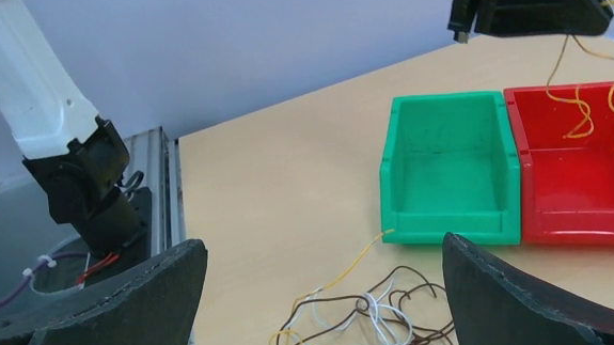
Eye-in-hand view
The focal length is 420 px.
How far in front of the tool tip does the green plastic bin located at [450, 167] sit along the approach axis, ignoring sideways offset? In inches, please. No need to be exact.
10 inches

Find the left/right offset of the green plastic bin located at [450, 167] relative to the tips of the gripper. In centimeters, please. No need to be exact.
right by 14 centimeters

